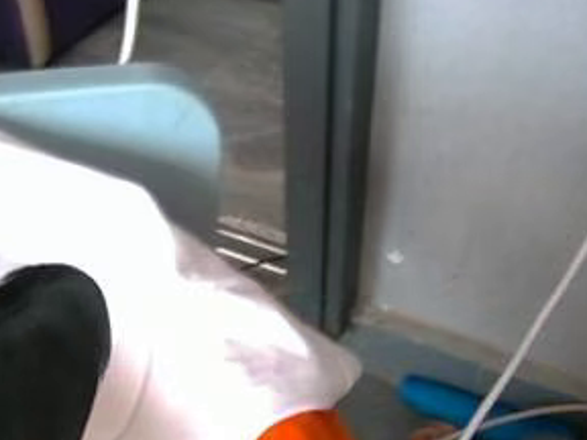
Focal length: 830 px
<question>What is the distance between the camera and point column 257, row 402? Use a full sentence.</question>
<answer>Looking through the camera, point column 257, row 402 is about 31.2 cm away.</answer>
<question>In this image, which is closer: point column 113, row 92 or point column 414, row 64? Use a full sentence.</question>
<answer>Between point column 414, row 64 and point column 113, row 92, the nearer to the camera turns out to be point column 113, row 92.</answer>
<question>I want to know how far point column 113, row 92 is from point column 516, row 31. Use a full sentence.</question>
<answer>Going straight from point column 113, row 92 to point column 516, row 31 covers 46.7 cm.</answer>
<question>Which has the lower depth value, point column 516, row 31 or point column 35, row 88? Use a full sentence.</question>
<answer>Of point column 516, row 31 and point column 35, row 88, the one in front from the camera's view is point column 35, row 88.</answer>
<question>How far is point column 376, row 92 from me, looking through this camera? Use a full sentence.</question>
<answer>The depth at point column 376, row 92 is 85.7 cm.</answer>
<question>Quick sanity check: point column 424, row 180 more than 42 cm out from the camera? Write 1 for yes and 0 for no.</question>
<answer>1</answer>
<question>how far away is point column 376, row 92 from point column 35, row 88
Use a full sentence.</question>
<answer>distance from point column 35, row 88 to point column 376, row 92 is roughly 50.5 cm</answer>
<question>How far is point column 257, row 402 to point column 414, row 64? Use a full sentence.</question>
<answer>The 3D distance between point column 257, row 402 and point column 414, row 64 comes to 57.1 cm.</answer>
